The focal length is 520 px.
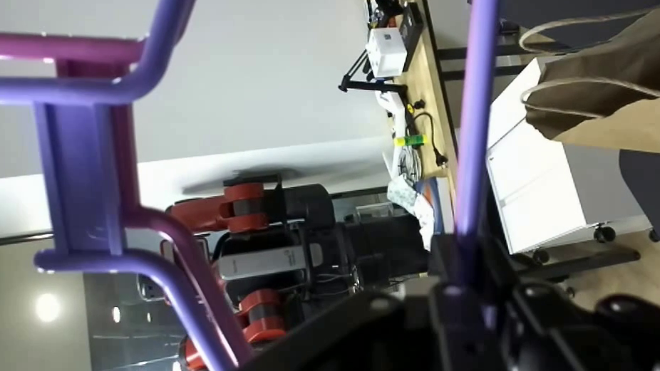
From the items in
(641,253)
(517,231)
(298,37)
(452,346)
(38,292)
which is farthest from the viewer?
(38,292)

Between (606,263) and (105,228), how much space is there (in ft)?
6.432

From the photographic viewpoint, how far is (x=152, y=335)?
3.985 m

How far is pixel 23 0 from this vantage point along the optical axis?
206.5cm

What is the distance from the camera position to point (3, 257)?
9.752ft

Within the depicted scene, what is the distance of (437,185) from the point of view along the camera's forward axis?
5.538 ft

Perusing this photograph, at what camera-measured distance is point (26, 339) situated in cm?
307.5

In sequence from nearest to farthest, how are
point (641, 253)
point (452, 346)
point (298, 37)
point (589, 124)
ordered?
point (452, 346) → point (589, 124) → point (641, 253) → point (298, 37)

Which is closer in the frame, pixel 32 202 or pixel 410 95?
pixel 410 95

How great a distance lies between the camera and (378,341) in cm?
11.2

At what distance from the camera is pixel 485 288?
0.141m

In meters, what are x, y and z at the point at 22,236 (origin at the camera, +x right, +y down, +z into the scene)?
(-1.584, 0.267, 2.842)

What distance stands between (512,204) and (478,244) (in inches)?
57.13

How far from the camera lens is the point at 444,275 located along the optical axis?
0.141 meters

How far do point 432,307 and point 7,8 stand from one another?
237.1cm

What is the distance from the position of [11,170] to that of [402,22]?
148.5 cm

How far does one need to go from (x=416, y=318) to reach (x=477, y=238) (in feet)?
0.135

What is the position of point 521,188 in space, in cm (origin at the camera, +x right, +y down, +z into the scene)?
(54.7, 0.8, 145.5)

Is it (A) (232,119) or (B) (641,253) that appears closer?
(B) (641,253)

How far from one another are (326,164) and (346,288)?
1.868 feet

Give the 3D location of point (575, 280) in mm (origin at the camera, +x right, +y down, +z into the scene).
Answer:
(1032, 398, 2104)

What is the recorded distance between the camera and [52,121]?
0.480ft
